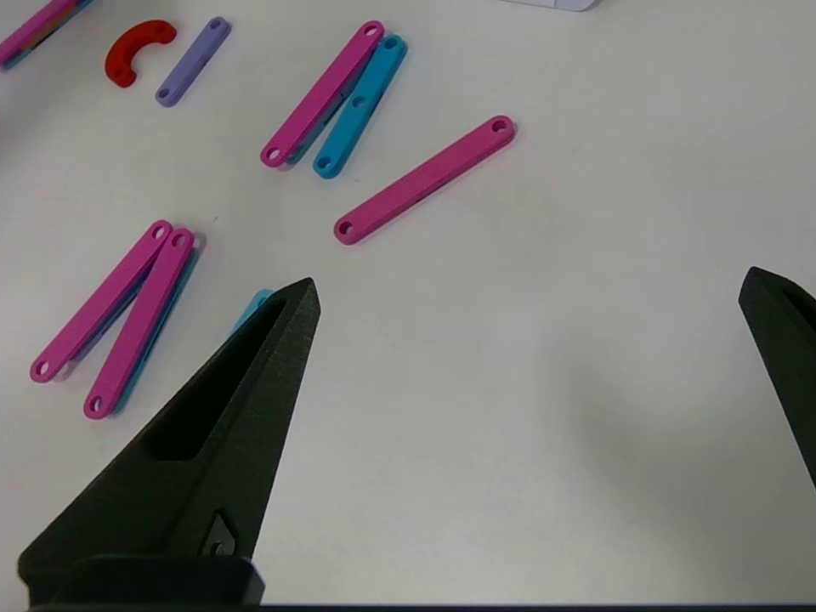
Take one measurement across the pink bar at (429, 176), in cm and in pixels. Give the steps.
Real size ≈ 12.8 cm
Edges: (337, 237), (513, 122)
Size in pixels = √((513 - 337)² + (237 - 122)²) = 210 px
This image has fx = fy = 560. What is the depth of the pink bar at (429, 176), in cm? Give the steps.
Depth = focal length · real size / size in pixels = 560 · 12.8 / 210 = 34.1 cm
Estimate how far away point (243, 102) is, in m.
0.413
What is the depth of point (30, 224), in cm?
42.3
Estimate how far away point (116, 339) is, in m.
0.360
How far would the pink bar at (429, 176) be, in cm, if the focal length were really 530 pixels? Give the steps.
Depth = focal length · real size / size in pixels = 530 · 12.8 / 210 = 32.3 cm
